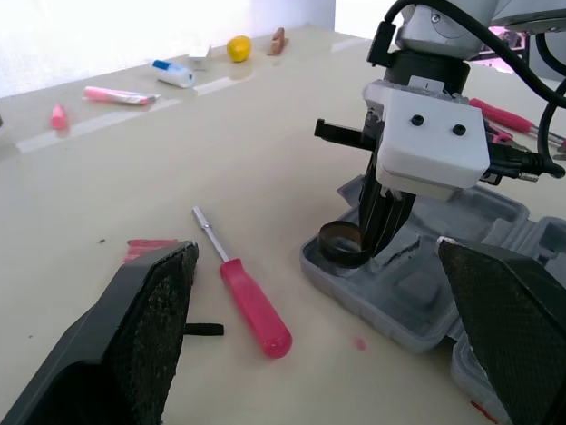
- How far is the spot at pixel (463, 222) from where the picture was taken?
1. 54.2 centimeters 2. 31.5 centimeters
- 2
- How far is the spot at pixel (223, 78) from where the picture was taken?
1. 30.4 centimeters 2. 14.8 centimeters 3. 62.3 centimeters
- 3
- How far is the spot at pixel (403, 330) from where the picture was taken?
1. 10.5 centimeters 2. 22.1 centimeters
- 2
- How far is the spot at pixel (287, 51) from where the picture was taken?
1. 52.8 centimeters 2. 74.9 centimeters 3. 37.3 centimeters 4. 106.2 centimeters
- 2
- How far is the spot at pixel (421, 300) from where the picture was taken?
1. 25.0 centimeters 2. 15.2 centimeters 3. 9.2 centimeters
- 1
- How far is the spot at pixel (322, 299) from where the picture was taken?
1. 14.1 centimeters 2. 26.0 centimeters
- 2
